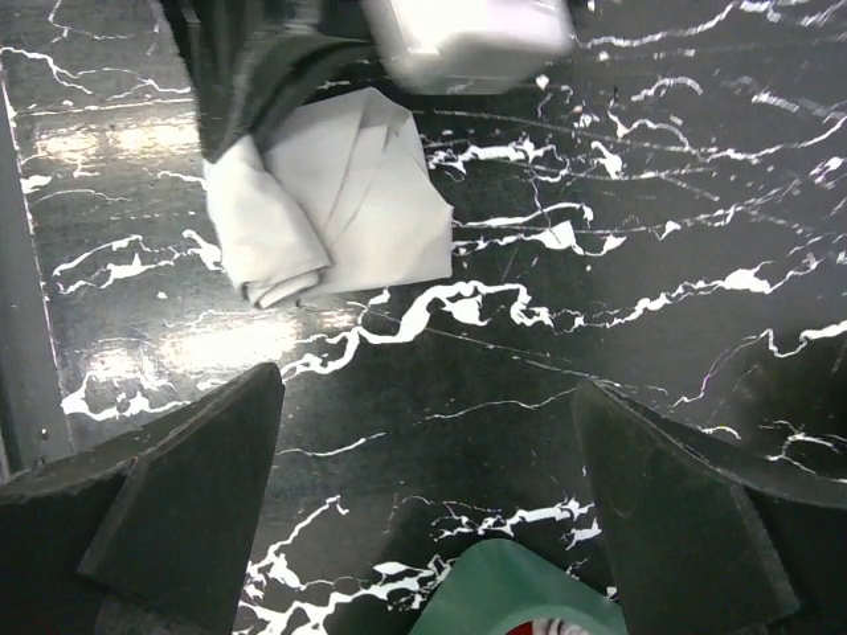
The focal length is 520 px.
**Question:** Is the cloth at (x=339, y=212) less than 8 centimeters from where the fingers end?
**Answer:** Nope.

